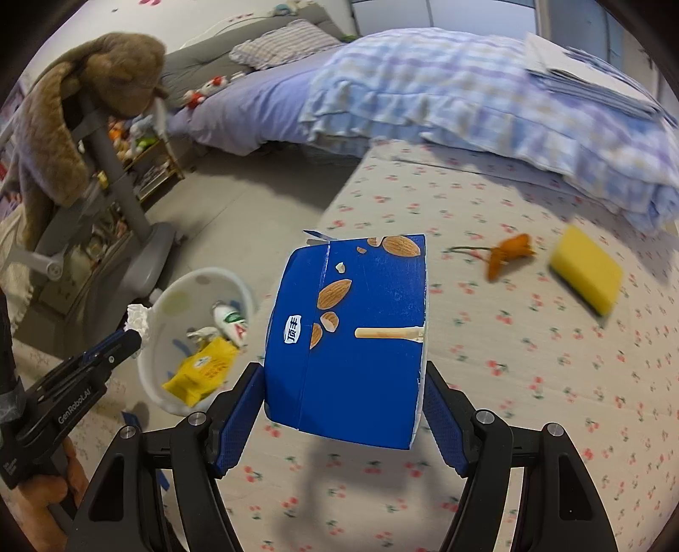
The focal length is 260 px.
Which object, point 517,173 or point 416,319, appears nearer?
point 416,319

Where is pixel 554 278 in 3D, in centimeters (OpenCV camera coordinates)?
(21.2, -2.1, 19.7)

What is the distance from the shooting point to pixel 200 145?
1.360 m

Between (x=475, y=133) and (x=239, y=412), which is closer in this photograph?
(x=239, y=412)

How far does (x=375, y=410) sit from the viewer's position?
8.7 centimetres

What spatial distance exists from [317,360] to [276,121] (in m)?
0.754

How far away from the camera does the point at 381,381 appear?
8.9cm

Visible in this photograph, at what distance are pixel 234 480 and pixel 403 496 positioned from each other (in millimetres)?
137

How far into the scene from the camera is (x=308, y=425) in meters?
0.094

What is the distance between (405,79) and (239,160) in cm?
113.9

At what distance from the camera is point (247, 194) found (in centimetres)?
94.2

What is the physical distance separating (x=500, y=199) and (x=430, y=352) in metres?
0.213

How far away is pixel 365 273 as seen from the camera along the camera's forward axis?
0.356 ft

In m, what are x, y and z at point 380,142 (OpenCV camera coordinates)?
(0.060, -0.241, 0.347)

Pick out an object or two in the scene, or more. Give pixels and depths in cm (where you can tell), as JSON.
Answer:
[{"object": "blue almond-snack box", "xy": [361, 336], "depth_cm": 9.8}, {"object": "cherry-print mat", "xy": [509, 382], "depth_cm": 16.7}, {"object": "yellow packet", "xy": [202, 372], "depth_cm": 26.6}, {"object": "small bottle", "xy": [229, 325], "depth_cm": 32.7}, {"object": "orange scrap", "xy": [507, 255], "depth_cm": 20.0}, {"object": "yellow sponge", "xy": [588, 270]}]

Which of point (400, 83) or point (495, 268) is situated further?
point (400, 83)

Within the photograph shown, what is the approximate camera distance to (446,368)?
0.611ft

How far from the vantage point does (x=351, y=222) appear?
0.930 ft
